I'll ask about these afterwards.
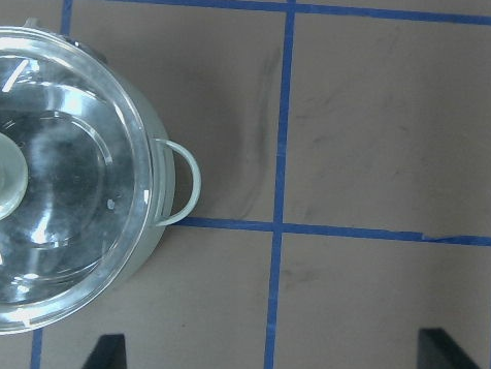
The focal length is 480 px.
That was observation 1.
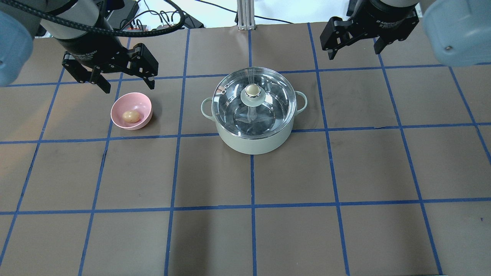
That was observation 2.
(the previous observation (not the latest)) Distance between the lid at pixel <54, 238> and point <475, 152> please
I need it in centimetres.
43 centimetres
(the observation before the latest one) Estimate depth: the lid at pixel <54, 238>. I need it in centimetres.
39 centimetres
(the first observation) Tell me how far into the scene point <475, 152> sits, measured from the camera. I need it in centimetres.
52 centimetres
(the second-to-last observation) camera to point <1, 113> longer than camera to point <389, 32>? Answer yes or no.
no
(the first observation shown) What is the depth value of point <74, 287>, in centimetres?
38 centimetres
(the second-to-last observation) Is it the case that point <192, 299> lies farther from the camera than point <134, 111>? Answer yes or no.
yes
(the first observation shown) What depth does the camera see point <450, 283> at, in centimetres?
51 centimetres
